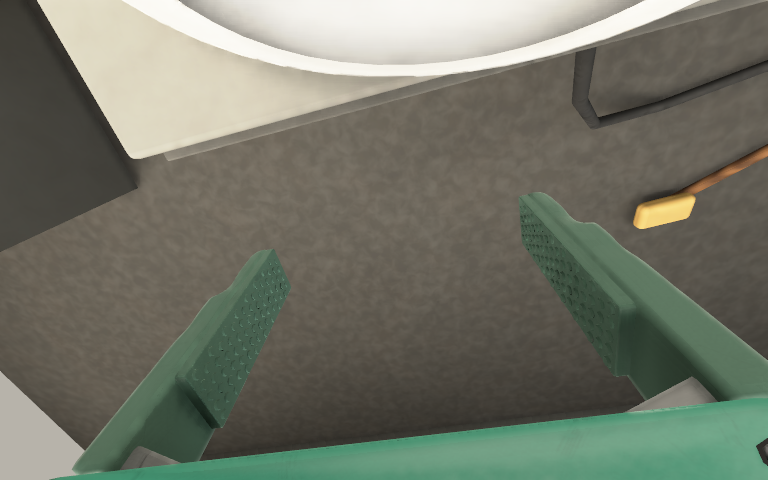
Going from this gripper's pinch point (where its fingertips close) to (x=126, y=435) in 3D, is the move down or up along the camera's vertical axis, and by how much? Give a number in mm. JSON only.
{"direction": "down", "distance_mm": 40}

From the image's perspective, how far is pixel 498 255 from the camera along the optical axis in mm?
1332

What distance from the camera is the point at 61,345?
5.477 ft

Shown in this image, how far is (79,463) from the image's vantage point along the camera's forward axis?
0.071 meters

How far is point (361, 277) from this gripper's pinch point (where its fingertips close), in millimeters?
1275

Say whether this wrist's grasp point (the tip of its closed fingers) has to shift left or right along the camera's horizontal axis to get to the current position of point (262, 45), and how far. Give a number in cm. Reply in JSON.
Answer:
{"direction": "left", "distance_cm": 13.0}

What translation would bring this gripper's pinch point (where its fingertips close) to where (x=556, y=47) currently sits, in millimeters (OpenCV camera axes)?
(151, -177, 159)

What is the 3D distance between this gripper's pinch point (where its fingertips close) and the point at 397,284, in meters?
1.285

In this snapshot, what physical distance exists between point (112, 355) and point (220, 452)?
0.867 meters

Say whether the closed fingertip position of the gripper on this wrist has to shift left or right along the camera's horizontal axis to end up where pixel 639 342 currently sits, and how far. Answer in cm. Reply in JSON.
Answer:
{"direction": "right", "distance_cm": 5.1}

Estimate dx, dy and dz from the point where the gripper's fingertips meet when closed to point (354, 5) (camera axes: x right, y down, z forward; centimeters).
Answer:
(-3.8, -26.9, 23.6)

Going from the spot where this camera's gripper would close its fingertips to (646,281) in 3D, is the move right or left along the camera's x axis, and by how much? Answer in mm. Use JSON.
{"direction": "right", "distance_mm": 54}

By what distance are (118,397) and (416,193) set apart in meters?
1.967

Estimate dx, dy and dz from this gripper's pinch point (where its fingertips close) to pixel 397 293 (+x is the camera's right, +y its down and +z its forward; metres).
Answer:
(0.053, 0.226, 1.291)

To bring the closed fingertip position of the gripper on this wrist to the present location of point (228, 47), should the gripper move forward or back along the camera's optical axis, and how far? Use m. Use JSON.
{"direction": "forward", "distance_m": 0.158}

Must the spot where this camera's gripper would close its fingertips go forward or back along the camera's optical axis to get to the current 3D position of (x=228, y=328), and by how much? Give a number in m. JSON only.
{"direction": "back", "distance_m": 0.039}

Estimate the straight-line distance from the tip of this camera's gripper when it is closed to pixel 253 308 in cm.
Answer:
6.2

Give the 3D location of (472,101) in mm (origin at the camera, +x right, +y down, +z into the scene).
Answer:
(284, -444, 1080)

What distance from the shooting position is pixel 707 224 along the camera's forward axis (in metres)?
1.236

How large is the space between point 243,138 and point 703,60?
131.5cm
